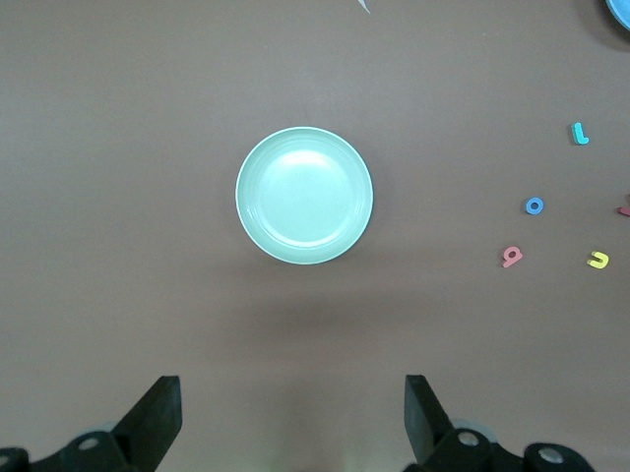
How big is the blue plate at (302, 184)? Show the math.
Real size ≈ 19.6 cm
Edges: (304, 127), (304, 264)
Size in the image = 264 − 127 = 137 px
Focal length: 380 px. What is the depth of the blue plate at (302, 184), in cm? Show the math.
Distance = focal length × real size ÷ size in the image = 380 × 19.6 ÷ 137 = 54.4 cm
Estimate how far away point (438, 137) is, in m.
0.550
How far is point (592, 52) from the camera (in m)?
0.525
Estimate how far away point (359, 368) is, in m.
0.618
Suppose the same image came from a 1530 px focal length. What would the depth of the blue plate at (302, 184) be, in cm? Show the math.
Distance = focal length × real size ÷ size in the image = 1530 × 19.6 ÷ 137 = 218.9 cm
